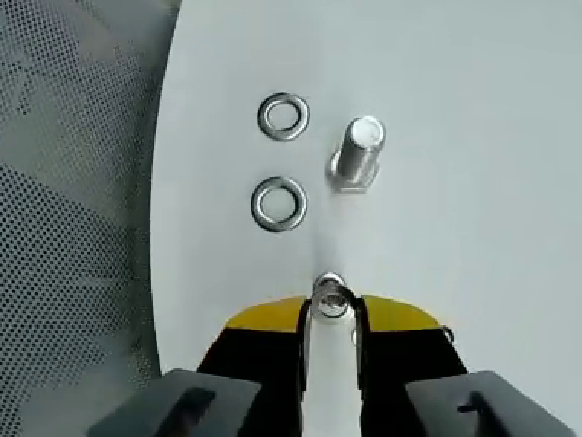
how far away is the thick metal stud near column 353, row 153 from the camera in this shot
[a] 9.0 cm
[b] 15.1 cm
b
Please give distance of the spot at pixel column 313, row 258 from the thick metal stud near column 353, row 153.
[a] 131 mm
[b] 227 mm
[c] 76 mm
c
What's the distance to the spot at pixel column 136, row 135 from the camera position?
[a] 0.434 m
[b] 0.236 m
b
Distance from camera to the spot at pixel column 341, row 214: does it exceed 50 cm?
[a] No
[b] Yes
a
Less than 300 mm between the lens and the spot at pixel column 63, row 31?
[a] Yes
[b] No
a
